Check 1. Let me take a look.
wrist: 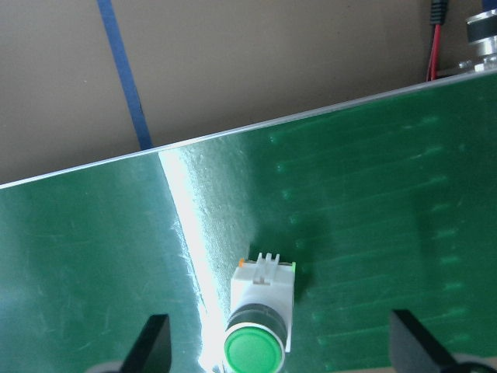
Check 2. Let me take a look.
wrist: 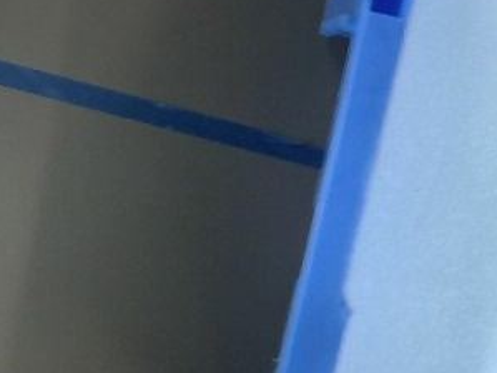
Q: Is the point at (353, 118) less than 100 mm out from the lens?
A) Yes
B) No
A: B
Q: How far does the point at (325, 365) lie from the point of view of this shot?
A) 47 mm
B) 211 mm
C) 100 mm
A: B
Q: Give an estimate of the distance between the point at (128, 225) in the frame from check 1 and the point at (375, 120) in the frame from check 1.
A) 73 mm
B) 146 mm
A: B
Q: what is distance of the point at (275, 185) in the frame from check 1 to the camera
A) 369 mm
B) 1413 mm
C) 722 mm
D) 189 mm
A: D
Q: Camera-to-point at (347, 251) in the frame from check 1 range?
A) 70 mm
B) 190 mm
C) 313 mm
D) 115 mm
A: B
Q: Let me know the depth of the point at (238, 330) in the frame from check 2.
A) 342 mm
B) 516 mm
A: A
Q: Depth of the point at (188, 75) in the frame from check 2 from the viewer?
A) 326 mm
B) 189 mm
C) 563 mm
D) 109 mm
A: A
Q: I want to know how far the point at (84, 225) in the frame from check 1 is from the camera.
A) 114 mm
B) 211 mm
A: B
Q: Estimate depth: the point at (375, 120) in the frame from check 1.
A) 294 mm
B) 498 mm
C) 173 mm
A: C
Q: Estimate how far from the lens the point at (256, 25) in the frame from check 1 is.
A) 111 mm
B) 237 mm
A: B
